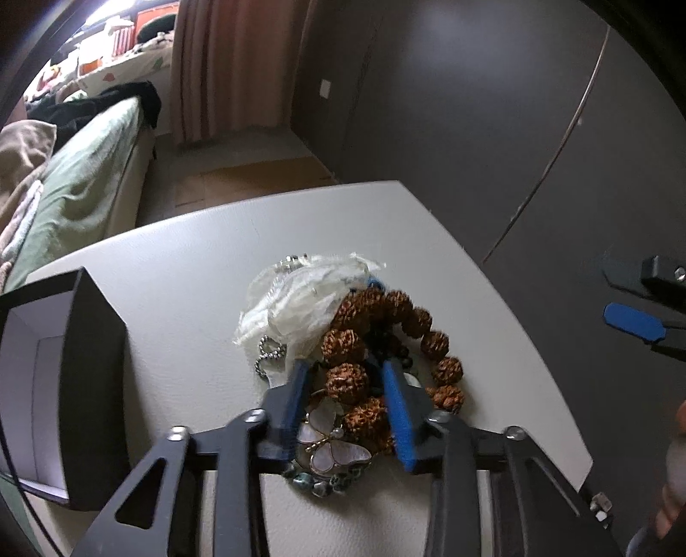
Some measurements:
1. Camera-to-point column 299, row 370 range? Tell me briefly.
Close to 10.2 cm.
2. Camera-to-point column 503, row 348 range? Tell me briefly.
Close to 17.3 cm.
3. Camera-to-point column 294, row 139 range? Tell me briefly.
Close to 128.6 cm.
